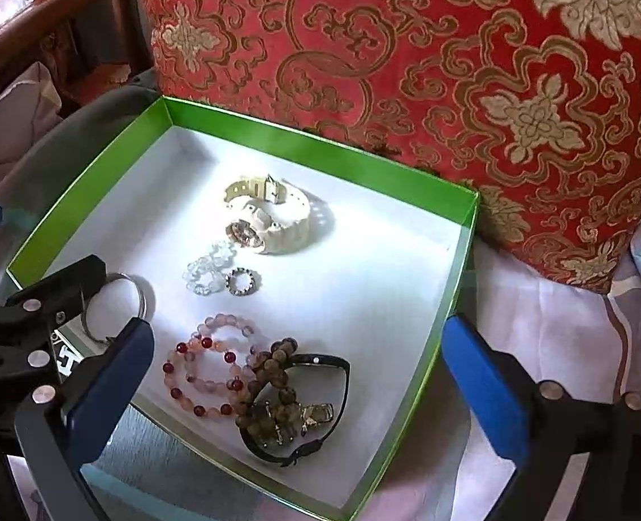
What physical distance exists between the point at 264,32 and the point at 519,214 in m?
0.194

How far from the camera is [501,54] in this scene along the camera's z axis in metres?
0.123

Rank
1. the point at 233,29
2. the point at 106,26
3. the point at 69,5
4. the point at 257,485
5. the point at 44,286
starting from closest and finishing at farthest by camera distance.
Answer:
1. the point at 44,286
2. the point at 257,485
3. the point at 233,29
4. the point at 69,5
5. the point at 106,26

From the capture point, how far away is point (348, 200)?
0.263 metres

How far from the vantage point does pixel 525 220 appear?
0.656ft

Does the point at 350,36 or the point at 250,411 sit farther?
the point at 250,411

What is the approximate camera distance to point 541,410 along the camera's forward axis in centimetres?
6.3

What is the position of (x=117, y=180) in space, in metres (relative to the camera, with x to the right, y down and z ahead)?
(-0.173, -0.065, 0.254)

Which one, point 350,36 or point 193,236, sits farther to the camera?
point 193,236

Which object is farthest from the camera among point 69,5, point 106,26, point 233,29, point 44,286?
point 106,26

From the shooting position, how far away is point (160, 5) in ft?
0.570

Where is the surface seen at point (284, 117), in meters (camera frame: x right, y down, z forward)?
(-0.025, -0.097, 0.223)

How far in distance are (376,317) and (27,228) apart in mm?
308

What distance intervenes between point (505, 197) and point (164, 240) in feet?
0.852

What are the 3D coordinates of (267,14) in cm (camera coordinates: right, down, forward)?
(-2.8, -13.3, 15.4)

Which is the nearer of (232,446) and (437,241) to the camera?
(232,446)

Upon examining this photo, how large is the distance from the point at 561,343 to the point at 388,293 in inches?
5.78

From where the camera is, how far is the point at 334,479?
184 millimetres

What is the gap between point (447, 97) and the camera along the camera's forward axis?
15.6 centimetres

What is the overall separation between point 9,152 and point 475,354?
0.350m

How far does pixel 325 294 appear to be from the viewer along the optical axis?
0.248 meters

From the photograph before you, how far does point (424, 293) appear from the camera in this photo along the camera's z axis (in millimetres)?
244

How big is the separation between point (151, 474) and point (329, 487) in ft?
0.383
